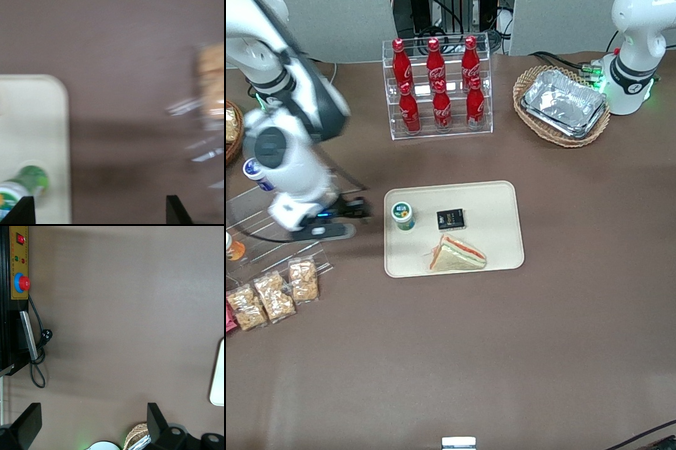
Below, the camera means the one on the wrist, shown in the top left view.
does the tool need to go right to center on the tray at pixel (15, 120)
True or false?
False.
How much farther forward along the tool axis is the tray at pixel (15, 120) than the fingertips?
7.5 inches.
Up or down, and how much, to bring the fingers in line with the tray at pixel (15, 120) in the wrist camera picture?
Target offset 1.2 inches up.
